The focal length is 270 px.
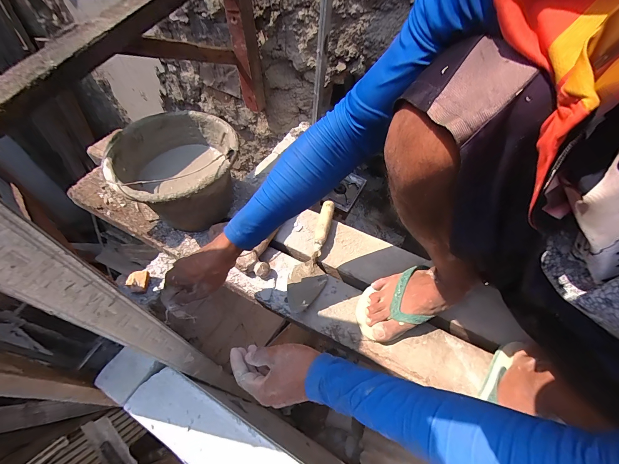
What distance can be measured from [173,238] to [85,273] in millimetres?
452

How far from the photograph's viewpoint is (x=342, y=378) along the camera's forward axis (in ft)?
1.026

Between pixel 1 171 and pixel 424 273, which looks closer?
pixel 424 273

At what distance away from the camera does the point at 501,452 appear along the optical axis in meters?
0.214

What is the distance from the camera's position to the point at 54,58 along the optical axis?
438mm

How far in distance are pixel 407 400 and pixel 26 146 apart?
2.418 metres

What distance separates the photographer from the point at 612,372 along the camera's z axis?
268 mm

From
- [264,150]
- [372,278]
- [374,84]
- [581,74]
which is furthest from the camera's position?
[264,150]

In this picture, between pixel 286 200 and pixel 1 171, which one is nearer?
pixel 286 200

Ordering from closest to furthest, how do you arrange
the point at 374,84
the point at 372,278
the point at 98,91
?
1. the point at 374,84
2. the point at 372,278
3. the point at 98,91

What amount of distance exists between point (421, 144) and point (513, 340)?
0.500 meters

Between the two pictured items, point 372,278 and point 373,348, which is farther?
point 372,278

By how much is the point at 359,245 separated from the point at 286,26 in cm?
66.8

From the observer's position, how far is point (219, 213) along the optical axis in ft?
2.064

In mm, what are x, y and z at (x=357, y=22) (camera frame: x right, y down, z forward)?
(121, -530, 686)

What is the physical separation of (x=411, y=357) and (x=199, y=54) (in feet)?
2.977

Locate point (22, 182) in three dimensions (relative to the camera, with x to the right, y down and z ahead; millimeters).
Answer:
(-2150, -370, 2032)

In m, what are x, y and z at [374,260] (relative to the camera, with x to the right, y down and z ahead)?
(0.146, 0.065, 0.610)

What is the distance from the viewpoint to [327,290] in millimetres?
570

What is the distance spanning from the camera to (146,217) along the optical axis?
62.5cm

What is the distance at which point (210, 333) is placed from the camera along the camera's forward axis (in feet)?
3.046

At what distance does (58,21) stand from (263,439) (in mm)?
1930

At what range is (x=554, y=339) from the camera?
342 mm
